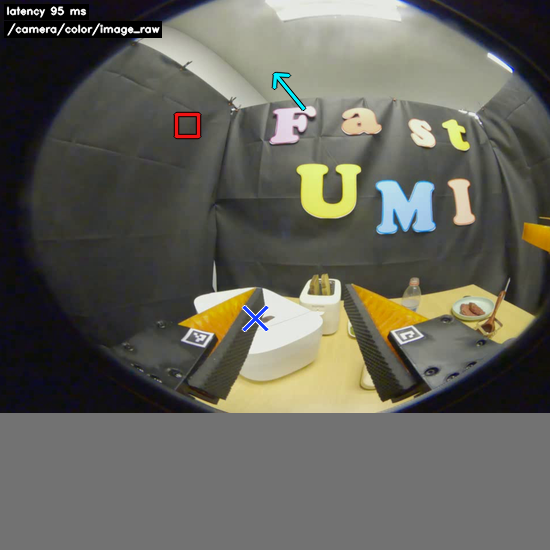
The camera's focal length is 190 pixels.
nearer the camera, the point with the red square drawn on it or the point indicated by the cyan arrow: The point with the red square drawn on it
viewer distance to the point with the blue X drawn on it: 12 centimetres
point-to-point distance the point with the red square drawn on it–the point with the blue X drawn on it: 123 centimetres
